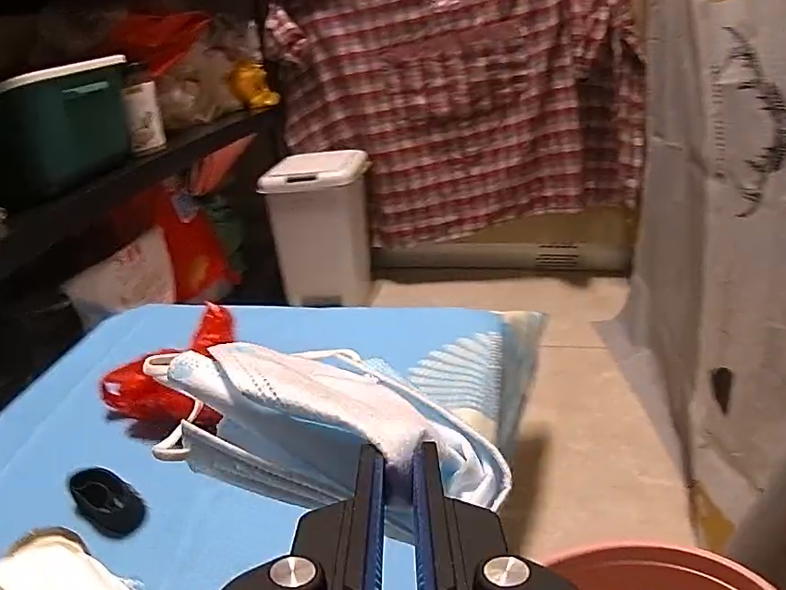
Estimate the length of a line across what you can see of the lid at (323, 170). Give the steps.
Physical size ≈ 22.3 cm
Edge pixels: (259, 177), (367, 166)
Size in the image = sqrt((367 - 259)^2 + (177 - 166)^2) = 109 px
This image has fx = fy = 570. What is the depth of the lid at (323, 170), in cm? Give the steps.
Distance from the camera = focal length * physical size / size in the image = 570 * 22.3 / 109 = 116.6 cm
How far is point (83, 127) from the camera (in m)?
0.65
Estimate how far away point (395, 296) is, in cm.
135.4
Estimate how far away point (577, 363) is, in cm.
103.6
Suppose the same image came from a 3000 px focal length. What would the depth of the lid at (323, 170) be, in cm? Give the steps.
Distance from the camera = focal length * physical size / size in the image = 3000 * 22.3 / 109 = 613.8 cm
